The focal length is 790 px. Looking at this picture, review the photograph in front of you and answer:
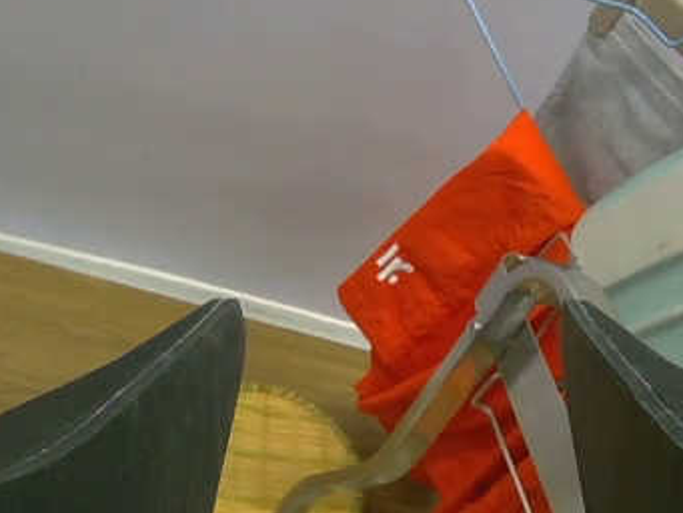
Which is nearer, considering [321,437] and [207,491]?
[207,491]

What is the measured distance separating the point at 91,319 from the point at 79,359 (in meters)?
0.052

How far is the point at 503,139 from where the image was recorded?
576 millimetres

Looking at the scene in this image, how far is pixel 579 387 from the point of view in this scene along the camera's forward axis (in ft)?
0.418

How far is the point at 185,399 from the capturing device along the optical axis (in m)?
0.119

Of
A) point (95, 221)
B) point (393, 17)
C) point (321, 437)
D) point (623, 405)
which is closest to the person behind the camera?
point (623, 405)

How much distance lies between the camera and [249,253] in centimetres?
84.6

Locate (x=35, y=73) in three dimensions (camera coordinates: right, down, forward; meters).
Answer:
(-0.267, -0.161, 0.713)

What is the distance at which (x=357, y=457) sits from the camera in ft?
2.416

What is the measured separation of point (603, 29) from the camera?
1.849 ft

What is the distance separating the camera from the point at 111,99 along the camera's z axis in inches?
28.75

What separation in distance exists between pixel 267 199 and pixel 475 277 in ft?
0.921

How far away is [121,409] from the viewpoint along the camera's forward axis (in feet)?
0.319

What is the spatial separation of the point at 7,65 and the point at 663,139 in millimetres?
552

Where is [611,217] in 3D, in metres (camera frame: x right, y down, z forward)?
(0.130, -0.019, 0.365)

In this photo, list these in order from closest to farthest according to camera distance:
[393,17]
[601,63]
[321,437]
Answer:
[601,63], [393,17], [321,437]

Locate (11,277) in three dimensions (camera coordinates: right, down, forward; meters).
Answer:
(-0.304, 0.019, 0.766)

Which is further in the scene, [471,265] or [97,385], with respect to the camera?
[471,265]

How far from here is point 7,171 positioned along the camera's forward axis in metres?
0.774

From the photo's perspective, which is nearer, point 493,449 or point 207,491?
point 207,491

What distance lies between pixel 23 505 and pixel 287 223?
75.1 centimetres

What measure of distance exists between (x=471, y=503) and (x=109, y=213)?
454 millimetres

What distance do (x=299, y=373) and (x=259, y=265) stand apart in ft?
0.408
